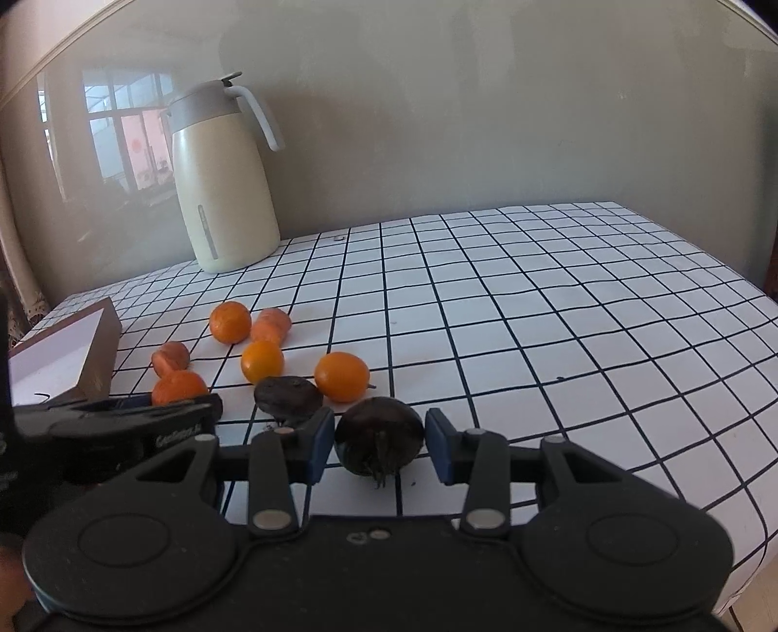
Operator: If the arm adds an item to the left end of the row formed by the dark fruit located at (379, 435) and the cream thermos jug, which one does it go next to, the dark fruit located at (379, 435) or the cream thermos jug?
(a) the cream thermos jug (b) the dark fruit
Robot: a
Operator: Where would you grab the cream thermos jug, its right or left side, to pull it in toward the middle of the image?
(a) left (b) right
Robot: b
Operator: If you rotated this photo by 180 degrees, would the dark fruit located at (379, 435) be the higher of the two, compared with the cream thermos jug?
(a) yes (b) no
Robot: a
